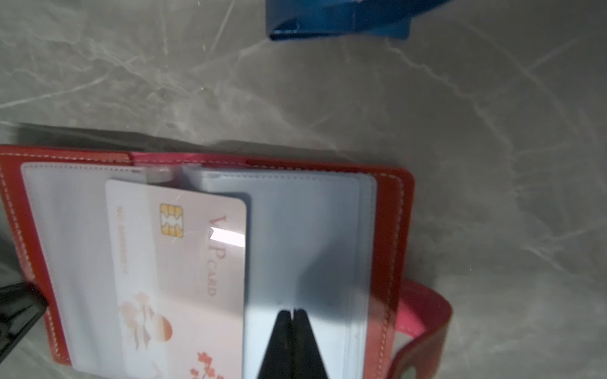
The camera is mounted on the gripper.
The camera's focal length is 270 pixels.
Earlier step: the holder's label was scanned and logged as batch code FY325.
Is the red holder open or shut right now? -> It's lying open.
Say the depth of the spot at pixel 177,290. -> 4 inches
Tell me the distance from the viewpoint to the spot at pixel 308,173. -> 4 inches
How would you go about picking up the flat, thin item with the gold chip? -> Pinch it gently by its edges.
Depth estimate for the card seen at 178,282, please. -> 4 inches
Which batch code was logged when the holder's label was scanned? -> The logged batch code was FY325.
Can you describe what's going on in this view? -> A red holder with pale stitching and clear plastic sleeves lies open on a grey, marble-patterned surface. A pale card with a gold chip rests on its left side. Part of a blue object shows at the top, and dark gripper tips reach in from the bottom and left edges.
